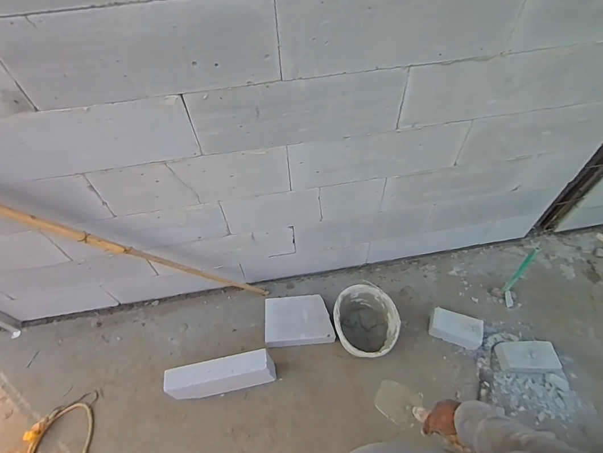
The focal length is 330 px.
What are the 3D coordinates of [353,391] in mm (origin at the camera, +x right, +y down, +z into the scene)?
(215, 684, 1351)

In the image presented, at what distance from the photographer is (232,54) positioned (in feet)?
2.537

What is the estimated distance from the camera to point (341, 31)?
780mm

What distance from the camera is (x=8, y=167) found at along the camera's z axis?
3.022 feet

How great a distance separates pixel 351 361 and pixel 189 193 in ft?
3.171

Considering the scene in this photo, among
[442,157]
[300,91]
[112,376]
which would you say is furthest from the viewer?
[112,376]

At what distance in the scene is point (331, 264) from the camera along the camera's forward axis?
1.622 meters

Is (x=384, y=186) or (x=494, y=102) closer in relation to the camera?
(x=494, y=102)

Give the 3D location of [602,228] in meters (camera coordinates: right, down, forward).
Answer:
(1.645, 0.011, 1.785)

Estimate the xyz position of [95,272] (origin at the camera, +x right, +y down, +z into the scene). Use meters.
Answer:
(-0.891, 0.200, 1.410)

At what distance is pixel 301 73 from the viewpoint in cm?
84.5

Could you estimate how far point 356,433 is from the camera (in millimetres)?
1260

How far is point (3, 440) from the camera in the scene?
4.432 ft

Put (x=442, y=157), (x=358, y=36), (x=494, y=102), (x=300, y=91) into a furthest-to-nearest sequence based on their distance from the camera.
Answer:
(x=442, y=157) > (x=494, y=102) > (x=300, y=91) > (x=358, y=36)

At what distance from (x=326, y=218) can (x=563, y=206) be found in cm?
121.9

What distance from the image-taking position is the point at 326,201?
4.123ft

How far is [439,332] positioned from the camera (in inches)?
57.23

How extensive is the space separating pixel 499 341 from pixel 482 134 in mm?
911

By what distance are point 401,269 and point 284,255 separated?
623 mm

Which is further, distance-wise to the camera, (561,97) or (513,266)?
(513,266)

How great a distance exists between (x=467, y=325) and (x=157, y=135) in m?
1.396

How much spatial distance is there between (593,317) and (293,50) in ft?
5.652

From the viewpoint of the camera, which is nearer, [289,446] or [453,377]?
[289,446]
